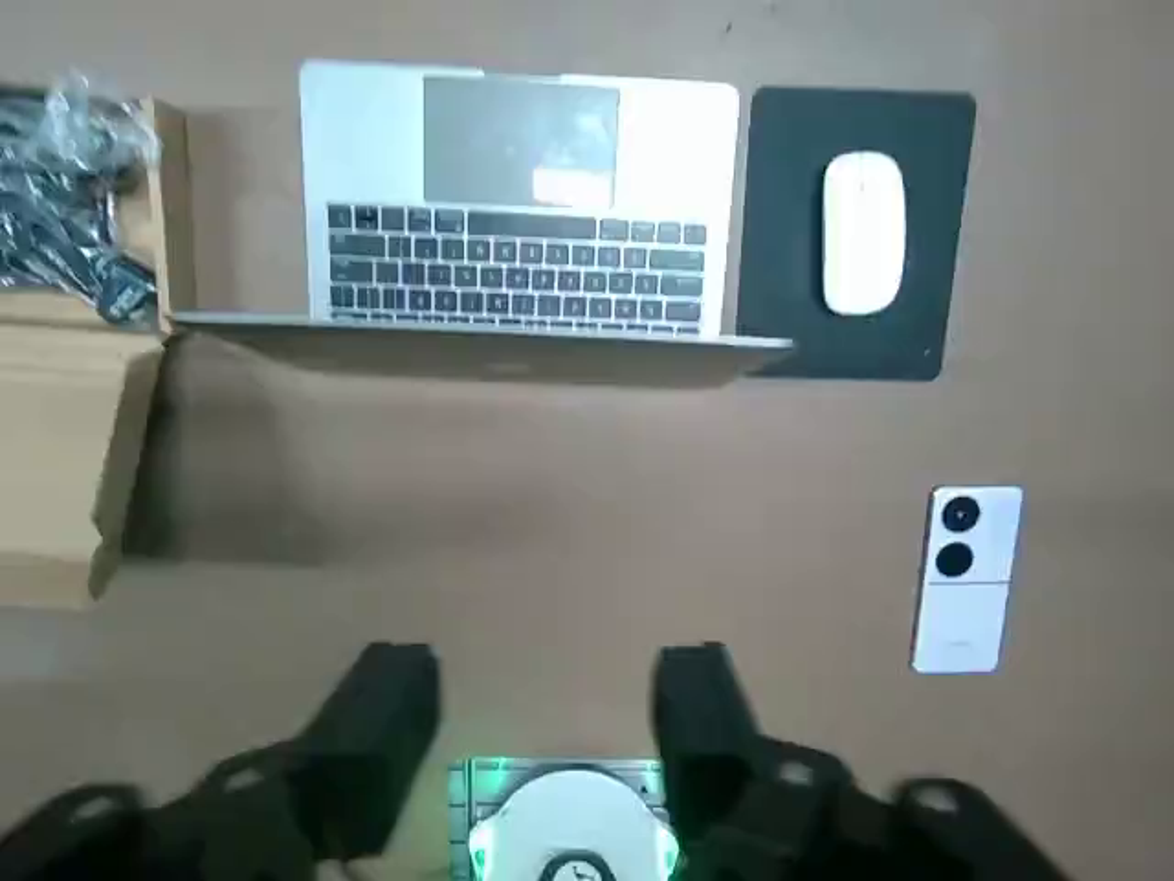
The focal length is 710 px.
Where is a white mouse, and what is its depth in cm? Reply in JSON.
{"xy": [863, 228], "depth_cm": 50.2}
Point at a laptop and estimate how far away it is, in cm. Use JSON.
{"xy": [518, 204], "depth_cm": 51.0}
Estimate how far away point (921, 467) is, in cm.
57.0
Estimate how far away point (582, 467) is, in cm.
56.2
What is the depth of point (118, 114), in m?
0.447
